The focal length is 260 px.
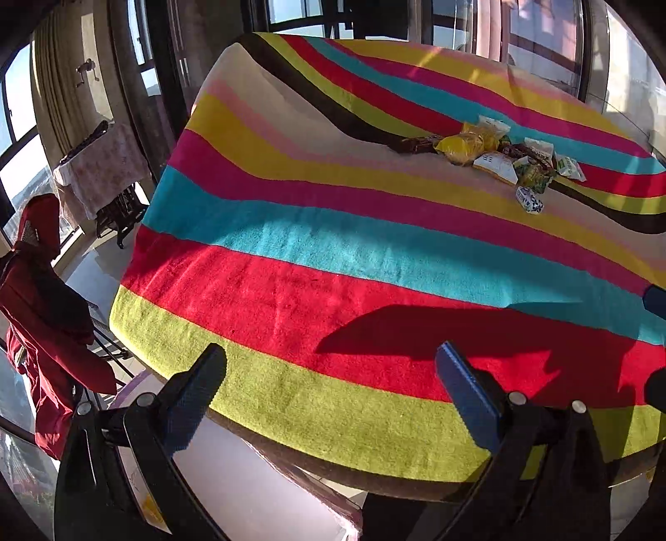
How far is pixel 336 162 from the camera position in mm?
279

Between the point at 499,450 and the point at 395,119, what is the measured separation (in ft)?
1.385

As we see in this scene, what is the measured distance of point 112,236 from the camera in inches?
56.18

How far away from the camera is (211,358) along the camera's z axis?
3.72 inches

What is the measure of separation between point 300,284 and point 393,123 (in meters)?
0.319

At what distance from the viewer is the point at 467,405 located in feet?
0.249

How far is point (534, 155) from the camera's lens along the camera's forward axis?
29.3 centimetres

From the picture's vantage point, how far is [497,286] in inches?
6.12

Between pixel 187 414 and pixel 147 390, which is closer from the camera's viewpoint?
pixel 187 414

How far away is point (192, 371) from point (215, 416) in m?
0.055

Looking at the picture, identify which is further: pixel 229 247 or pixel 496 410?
pixel 229 247

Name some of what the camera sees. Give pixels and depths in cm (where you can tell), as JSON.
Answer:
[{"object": "small blue-and-white packet", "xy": [530, 201], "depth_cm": 20.3}, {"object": "small covered side table", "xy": [104, 167]}, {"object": "striped tablecloth", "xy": [333, 258], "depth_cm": 18.1}, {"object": "red jacket", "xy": [46, 325]}]

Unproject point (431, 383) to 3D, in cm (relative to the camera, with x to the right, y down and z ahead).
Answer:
(5.2, 5.8, 12.0)

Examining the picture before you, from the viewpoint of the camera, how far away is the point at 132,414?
5.2cm

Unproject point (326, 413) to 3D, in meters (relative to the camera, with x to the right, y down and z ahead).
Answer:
(-0.003, 0.070, 0.114)

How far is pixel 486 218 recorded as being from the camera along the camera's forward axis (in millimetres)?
205

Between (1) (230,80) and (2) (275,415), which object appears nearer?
(2) (275,415)

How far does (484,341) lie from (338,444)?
101 millimetres
